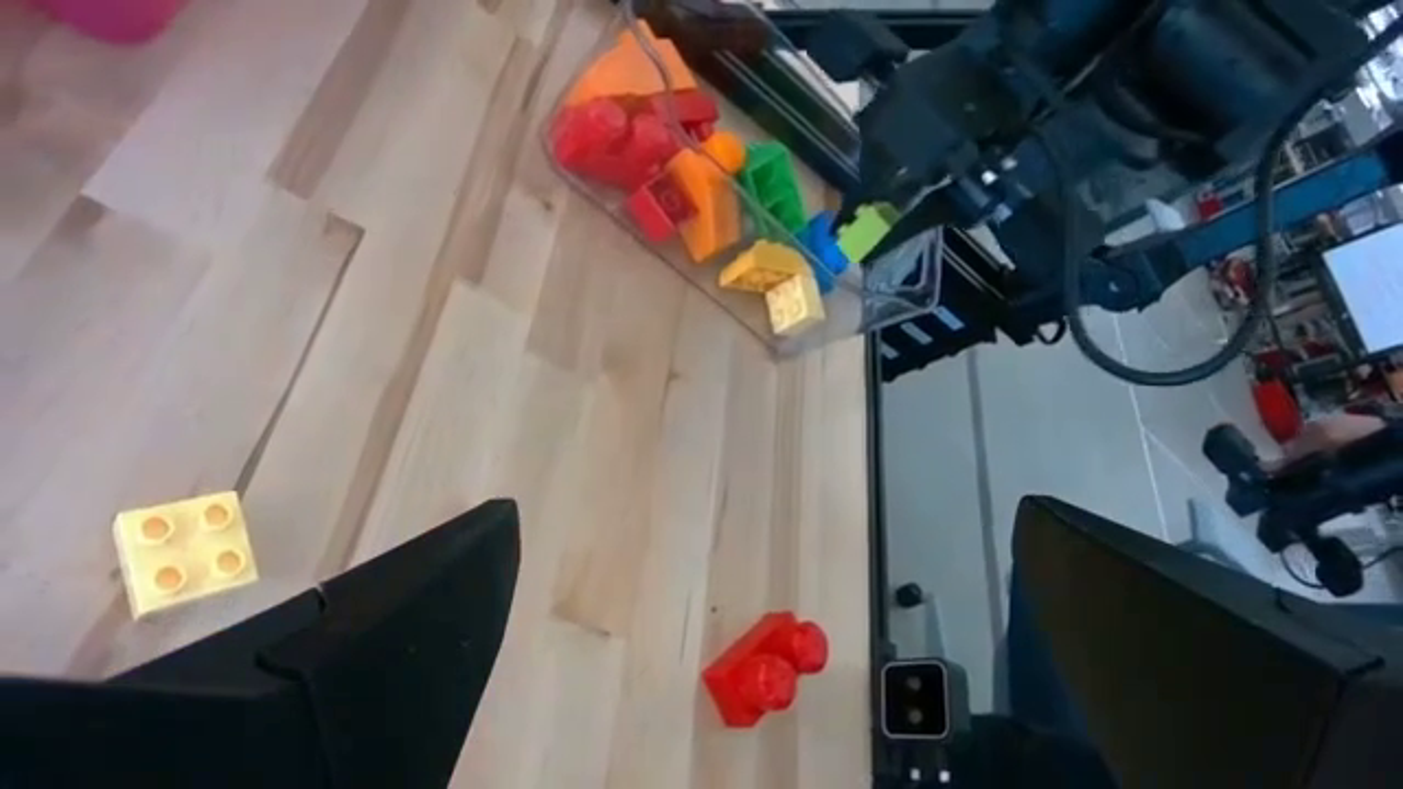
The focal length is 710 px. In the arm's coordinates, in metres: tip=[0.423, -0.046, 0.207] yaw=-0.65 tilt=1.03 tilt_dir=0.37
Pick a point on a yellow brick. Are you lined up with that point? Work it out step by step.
Yellow brick: at (185, 551)
Spot straight below the gripper: (344, 657)
Error right in the picture ≈ -0.059 m
Error up in the picture ≈ 0.026 m
Picture right, in the arm's axes = (cos(yaw), sin(yaw)) = (cos(-0.65), sin(-0.65)) = (0.796, -0.605)
Picture up, in the arm's axes = (-sin(yaw), cos(yaw)) = (0.605, 0.796)
Move = error right × picture right + error up × picture up = -0.059 × (0.796, -0.605) + 0.026 × (0.605, 0.796) = (-0.031, 0.056) m
Goal = tip + move = (0.423, -0.046) + (-0.031, 0.056) = (0.392, 0.010) m
Length of the move = √((-0.031)² + 0.056²) = 0.064 m
Lined up (within 0.02 m)? 0.064 ≥ 0.02, so no
